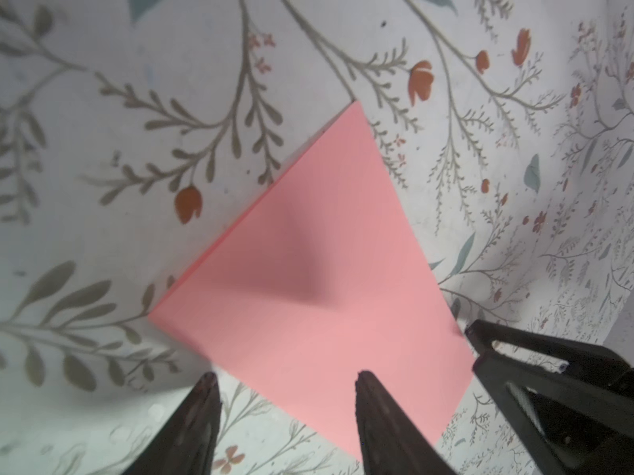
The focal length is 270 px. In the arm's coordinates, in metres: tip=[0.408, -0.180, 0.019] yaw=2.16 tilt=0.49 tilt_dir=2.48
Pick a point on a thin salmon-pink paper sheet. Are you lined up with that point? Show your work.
Thin salmon-pink paper sheet: pixel (308, 301)
Going straight down, the gripper lands at: (267, 353)
Gap right in the picture ≈ 0.020 m
Gap up in the picture ≈ 0.017 m
Picture right, in the arm's axes = (cos(yaw), sin(yaw)) = (cos(2.16), sin(2.16)) = (-0.556, 0.831)
Picture up, in the arm's axes = (-sin(yaw), cos(yaw)) = (-0.831, -0.556)
Move = gap right · picture right + gap up · picture up = 0.020 · (-0.556, 0.831) + 0.017 · (-0.831, -0.556) = (-0.025, 0.007) m
Target = tip + move = (0.408, -0.180) + (-0.025, 0.007) = (0.383, -0.173) m
Length of the move = √((-0.025)² + 0.007²) = 0.026 m
Lined up (within 0.02 m)? 0.026 ≥ 0.02, so no
